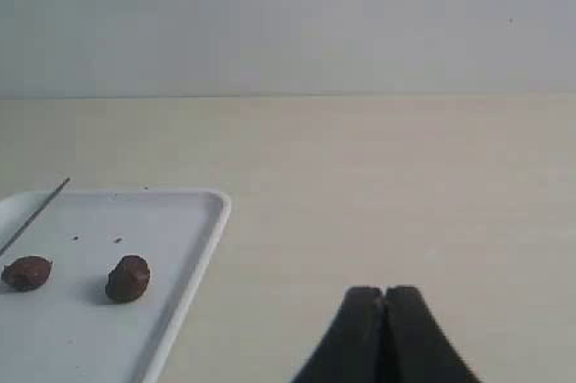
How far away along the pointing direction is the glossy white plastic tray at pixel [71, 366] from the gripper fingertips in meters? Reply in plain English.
0.203m.
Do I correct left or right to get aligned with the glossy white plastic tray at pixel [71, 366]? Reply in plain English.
That's left.
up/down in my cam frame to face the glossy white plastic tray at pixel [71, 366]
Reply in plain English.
I'd say down.
